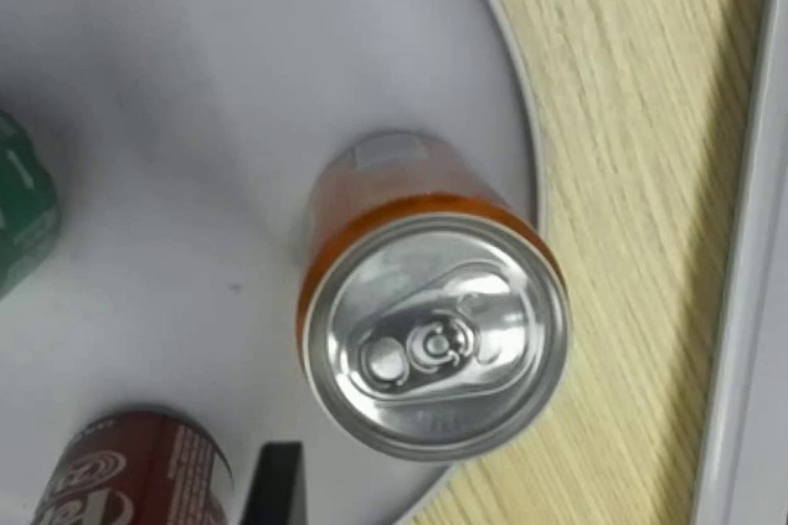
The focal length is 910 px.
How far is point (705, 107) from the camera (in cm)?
27.8
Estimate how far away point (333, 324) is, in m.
0.184
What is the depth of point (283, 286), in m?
0.284
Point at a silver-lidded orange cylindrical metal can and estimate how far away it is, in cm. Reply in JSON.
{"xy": [434, 302], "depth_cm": 18.3}
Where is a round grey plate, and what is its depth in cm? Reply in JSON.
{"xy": [197, 56], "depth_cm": 25.7}
